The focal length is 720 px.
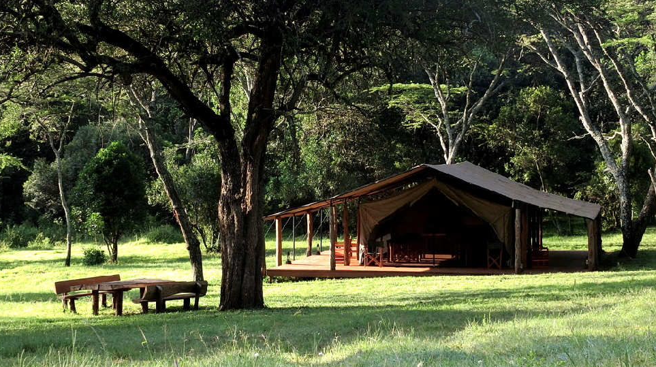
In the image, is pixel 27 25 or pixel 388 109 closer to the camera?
pixel 27 25

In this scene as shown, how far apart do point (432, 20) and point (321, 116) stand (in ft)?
61.1

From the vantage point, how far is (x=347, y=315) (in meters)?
10.9

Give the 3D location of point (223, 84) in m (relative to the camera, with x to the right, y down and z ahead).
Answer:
(-1.88, -1.80, 12.91)

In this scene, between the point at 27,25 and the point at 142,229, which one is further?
the point at 142,229

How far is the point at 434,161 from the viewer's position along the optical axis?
3394cm

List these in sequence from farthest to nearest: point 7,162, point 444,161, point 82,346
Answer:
1. point 444,161
2. point 7,162
3. point 82,346

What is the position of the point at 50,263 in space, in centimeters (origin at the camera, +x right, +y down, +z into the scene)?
(-999, 289, 2580)

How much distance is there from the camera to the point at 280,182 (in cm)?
3203

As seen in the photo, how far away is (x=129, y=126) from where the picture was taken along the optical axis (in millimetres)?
19437

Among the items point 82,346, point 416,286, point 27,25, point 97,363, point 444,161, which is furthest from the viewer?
point 444,161

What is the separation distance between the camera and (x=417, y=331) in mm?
8292

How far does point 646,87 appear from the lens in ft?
69.1

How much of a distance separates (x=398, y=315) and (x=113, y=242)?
19345 mm

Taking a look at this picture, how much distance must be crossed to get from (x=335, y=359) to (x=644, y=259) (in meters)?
19.4

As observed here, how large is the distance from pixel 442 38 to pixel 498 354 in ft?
25.2

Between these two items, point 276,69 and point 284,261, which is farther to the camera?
point 284,261

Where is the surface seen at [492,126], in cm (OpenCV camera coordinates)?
(746, -259, 3242)

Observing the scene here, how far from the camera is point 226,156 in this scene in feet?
40.5

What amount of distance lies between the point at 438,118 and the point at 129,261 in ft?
44.6

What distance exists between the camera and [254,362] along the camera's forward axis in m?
4.80

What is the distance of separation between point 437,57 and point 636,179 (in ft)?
68.0

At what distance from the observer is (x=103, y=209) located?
2712 cm
